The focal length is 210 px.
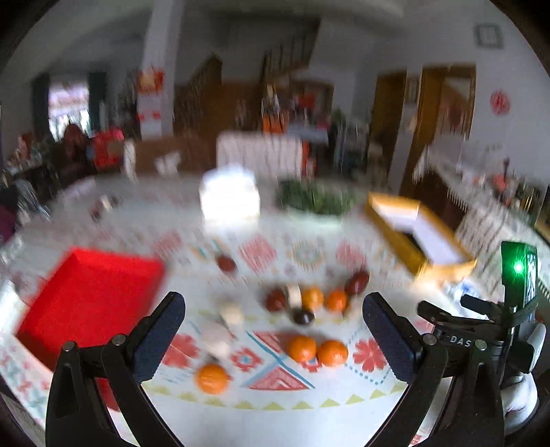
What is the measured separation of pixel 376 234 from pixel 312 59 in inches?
191.93

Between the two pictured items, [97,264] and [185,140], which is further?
[185,140]

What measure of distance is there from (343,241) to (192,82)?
4037mm

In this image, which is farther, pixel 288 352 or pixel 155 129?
pixel 155 129

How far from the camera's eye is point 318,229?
0.48 metres

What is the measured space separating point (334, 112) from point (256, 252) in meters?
4.79

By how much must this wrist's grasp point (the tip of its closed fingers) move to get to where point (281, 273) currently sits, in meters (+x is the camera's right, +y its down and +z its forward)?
(0.012, 0.034, 0.218)

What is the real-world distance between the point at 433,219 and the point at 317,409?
62.0 cm

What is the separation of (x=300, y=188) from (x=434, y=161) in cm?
156.4

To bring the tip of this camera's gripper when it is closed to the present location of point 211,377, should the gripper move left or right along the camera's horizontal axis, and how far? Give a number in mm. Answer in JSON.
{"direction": "left", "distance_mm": 64}

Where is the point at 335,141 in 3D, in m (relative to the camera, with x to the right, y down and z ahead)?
(1.207, -1.768, 3.773)

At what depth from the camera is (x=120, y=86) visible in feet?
9.97

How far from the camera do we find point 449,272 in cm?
34.9

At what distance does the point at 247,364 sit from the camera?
0.21 m

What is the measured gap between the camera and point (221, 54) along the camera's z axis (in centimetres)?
336.1

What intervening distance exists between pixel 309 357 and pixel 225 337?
0.10 metres

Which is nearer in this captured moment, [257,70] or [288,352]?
[288,352]

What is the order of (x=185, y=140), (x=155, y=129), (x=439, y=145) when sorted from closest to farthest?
(x=185, y=140)
(x=439, y=145)
(x=155, y=129)

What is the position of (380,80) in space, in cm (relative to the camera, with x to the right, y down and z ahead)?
(194.7, -277.4, 277.7)

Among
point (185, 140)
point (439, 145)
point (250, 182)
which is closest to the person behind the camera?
point (250, 182)

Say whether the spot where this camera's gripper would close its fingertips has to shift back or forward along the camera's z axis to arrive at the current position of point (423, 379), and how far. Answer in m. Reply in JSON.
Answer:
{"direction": "back", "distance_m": 0.088}

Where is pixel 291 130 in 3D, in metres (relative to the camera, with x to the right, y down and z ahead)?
(0.239, -1.395, 2.663)

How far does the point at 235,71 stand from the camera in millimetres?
3589

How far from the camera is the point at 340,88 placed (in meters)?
3.79

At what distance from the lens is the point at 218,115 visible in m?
3.34

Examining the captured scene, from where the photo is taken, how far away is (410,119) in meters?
2.17

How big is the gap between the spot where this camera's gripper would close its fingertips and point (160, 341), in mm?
76
